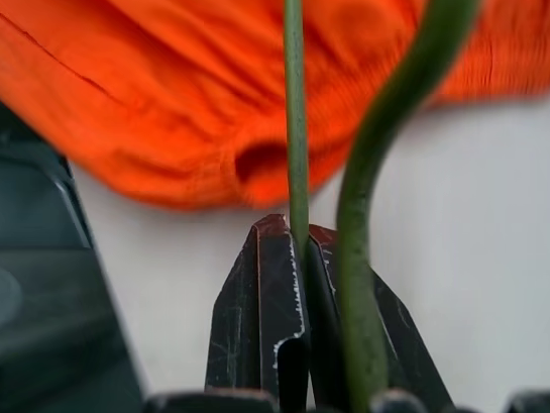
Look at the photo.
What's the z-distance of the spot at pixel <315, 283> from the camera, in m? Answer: 0.069 m
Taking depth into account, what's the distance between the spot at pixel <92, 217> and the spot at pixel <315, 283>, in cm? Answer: 12.3 cm
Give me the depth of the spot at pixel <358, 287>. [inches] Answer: 2.5 in
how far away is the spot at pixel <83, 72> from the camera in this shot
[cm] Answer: 15.9 cm
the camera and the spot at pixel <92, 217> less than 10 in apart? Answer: Yes
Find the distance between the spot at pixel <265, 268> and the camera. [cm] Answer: 6.8 cm
